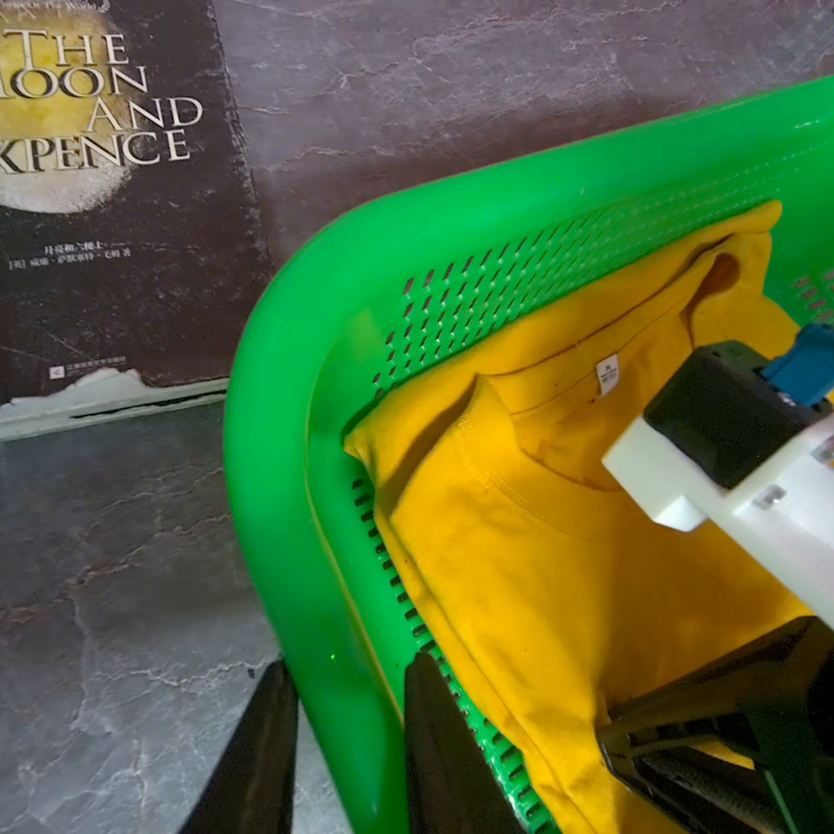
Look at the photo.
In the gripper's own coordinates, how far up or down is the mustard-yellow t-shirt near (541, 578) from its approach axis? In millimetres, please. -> 51 mm down
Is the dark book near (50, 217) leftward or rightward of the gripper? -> left
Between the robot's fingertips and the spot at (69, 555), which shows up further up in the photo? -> the spot at (69, 555)
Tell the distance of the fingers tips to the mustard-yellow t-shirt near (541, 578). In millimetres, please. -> 118 mm
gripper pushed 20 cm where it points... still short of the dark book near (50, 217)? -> nope
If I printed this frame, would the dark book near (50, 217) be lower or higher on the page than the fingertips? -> higher
